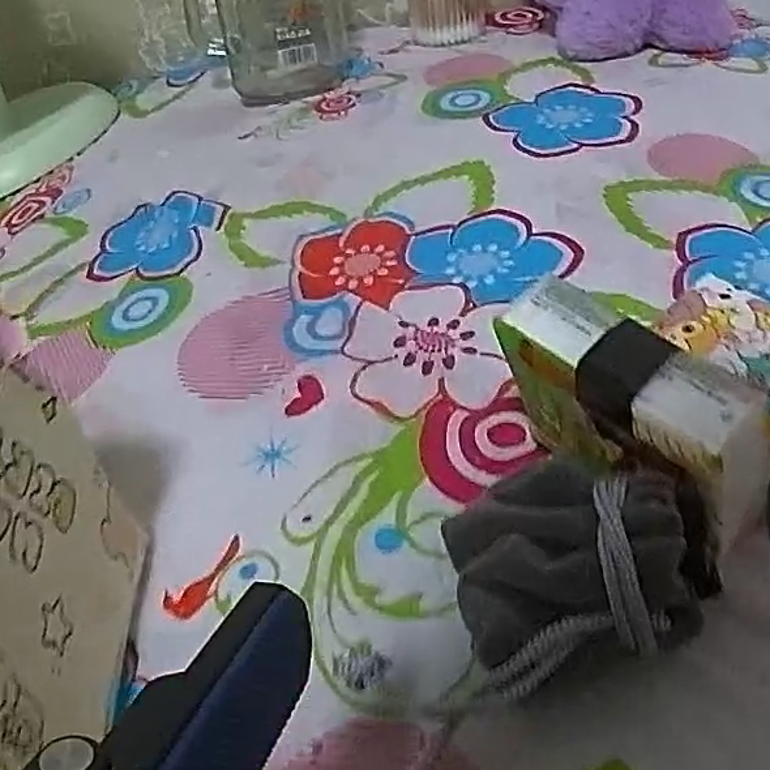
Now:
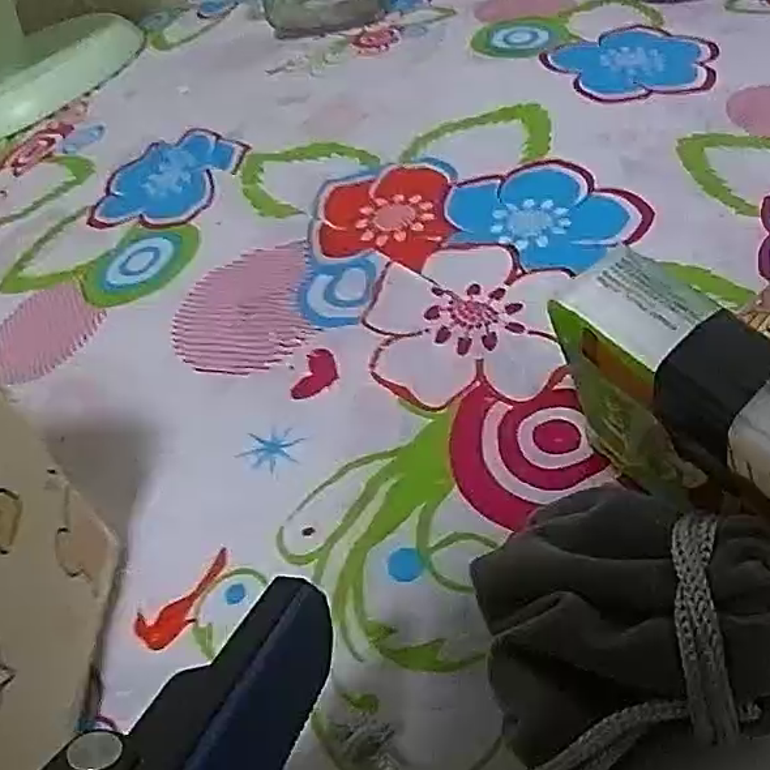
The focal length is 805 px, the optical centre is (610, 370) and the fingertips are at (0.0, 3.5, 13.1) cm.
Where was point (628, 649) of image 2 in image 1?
[561, 572]
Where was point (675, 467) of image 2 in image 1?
[598, 446]
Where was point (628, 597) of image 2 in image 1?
[561, 535]
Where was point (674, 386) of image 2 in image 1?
[594, 379]
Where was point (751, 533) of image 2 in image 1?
[653, 483]
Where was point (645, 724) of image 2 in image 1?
[580, 634]
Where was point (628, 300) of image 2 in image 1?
[554, 315]
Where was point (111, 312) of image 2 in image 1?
[118, 353]
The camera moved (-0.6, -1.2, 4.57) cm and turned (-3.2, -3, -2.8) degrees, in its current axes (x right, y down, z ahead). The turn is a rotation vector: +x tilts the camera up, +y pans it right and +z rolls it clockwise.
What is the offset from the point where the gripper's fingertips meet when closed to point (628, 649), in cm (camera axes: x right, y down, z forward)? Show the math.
Same point in image 1: (561, 572)
Lens distortion: small
Without the rotation = (561, 572) rotated by (3.2, 3, 2.8) degrees = (595, 523)
Parallax in y = 523 − 649 = -126 px
Pixels from centre = 523 − 370 = 153 px
Depth = (focal length × move down − pixels from centre × move ahead) / parallax = (805 × (-1.2) − 153 × 4.57) / (-126) = (-966 − 699.21) / (-126) = -1665.21 / (-126) = 13.2 cm
Right of the camera ≈ 0.3 cm
Down from the camera ≈ 4.8 cm
Offset = (right, down, depth) − fingertips = (0.3, 4.8, 13.2) − (0.0, 3.5, 13.1) = (0.3, 1.3, 0.1) cm
Would closing now pinch that exact spot? maybe
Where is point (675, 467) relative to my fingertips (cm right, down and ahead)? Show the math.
Same point in image 1: (598, 446)
Lens distortion: small
Without the rotation = (598, 446) rotated by (3.2, 3, 2.8) degrees = (638, 401)
Parallax in y = 401 − 467 = -66 px
Pixels from centre = 401 − 370 = 31 px
Depth = (focal length × move down − pixels from centre × move ahead) / parallax = (805 × (-1.2) − 31 × 4.57) / (-66) = (-966 − 141.67) / (-66) = -1107.67 / (-66) = 16.8 cm
Right of the camera = (x − centre x) × depth / focal length = (675 − 610) × 16.8 / 805 = 1.4 cm
Down from the camera = (y − centre y) × depth / focal length = (467 − 370) × 16.8 / 805 = 2.0 cm
Offset = (right, down, depth) − fingertips = (1.4, 2.0, 16.8) − (0.0, 3.5, 13.1) = (1.4, -1.5, 3.7) cm
Would closing now pinch that exact spot? no
